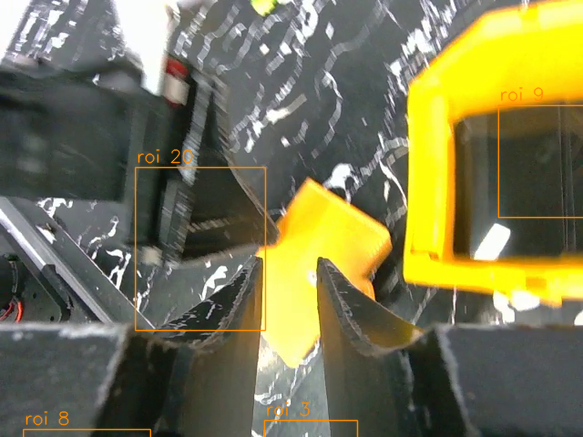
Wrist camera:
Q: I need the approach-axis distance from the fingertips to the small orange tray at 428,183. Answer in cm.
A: Approx. 6.1cm.
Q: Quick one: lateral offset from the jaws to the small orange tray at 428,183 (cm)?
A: Around 7.5cm right.
